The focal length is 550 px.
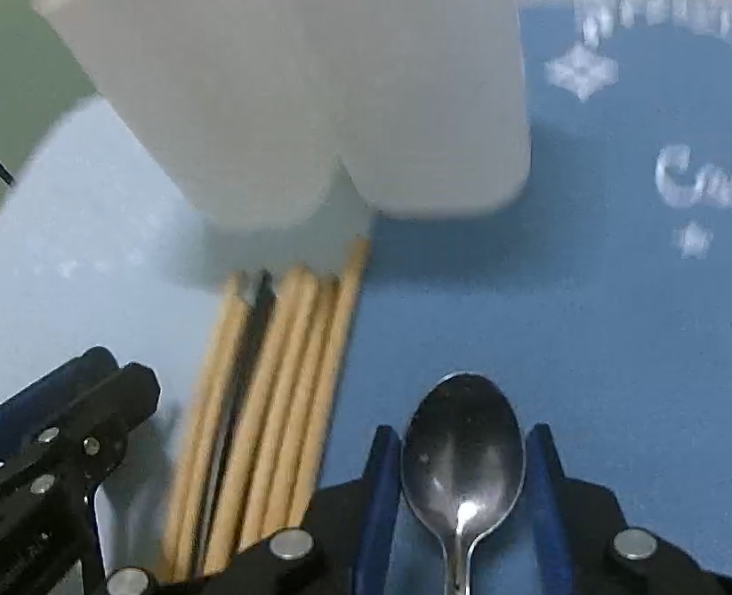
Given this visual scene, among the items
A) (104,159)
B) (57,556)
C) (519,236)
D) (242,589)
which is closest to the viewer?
(242,589)

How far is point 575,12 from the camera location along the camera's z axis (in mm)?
249

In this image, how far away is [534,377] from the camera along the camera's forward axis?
153mm

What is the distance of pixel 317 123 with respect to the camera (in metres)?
0.185

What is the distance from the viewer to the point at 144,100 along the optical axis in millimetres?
167

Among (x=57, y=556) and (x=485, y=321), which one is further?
(x=485, y=321)

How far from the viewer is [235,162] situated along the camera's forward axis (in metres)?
0.192

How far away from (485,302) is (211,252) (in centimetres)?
12.3

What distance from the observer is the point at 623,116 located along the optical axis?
0.649ft

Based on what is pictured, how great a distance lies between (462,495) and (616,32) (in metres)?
0.235

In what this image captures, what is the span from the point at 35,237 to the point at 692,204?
35.9cm

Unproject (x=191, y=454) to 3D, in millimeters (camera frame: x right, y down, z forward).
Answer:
(-61, 52, 176)

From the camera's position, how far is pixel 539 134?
20.6 centimetres

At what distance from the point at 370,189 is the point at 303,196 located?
28 mm

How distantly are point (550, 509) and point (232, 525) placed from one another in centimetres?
10.3

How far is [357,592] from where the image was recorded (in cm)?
7.2

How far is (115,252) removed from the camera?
259 millimetres

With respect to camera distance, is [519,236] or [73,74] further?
[73,74]

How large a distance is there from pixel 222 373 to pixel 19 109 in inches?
56.23

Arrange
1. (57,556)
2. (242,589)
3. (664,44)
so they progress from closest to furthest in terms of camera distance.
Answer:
(242,589) < (57,556) < (664,44)

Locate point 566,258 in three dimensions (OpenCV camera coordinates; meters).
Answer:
(0.066, -0.013, 0.171)

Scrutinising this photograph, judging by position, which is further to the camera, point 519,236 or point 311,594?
point 519,236

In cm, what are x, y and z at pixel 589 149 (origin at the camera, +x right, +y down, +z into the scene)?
(8.5, -5.8, 19.4)
